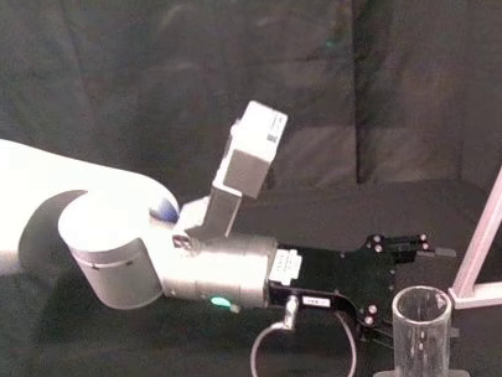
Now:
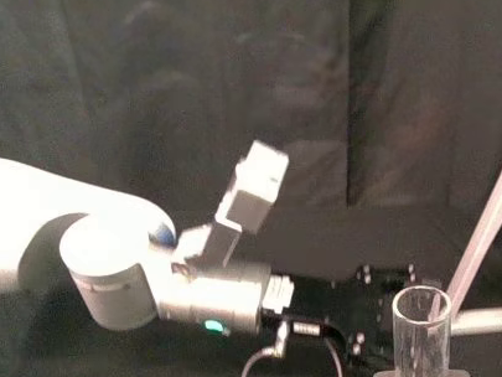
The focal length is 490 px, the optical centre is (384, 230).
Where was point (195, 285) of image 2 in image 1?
[198, 260]
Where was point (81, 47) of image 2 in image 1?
[78, 30]
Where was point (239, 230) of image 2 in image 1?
[239, 195]
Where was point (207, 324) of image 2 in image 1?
[214, 300]
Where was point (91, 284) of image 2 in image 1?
[91, 261]
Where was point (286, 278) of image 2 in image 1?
[294, 251]
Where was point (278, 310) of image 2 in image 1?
[286, 282]
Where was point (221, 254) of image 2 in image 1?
[222, 224]
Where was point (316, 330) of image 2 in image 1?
[326, 302]
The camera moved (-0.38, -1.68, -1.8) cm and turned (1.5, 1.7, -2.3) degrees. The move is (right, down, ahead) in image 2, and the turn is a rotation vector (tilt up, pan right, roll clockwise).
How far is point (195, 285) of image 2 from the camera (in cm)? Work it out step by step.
Match in image 1: (198, 260)
Lens distortion: small
Without the rotation = (198, 260) rotated by (-1.5, -1.7, 2.3) degrees = (179, 265)
Parallax in y = 265 − 285 = -20 px
Pixels from centre = 265 − 230 = 35 px
Depth = (focal length × move down − pixels from centre × move ahead) / parallax = (490 × (-1.68) − 35 × (-1.8)) / (-20) = (-823.2 − (-63)) / (-20) = -760.2 / (-20) = 38.0 cm
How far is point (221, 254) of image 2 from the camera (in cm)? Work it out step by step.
Match in image 1: (222, 224)
Lens distortion: small
Without the rotation = (222, 224) rotated by (-1.5, -1.7, 2.3) degrees = (206, 230)
Parallax in y = 230 − 254 = -24 px
Pixels from centre = 230 − 230 = 0 px
Depth = (focal length × move down − pixels from centre × move ahead) / parallax = (490 × (-1.68) − 0 × (-1.8)) / (-24) = (-823.2 − 0) / (-24) = -823.2 / (-24) = 34.3 cm
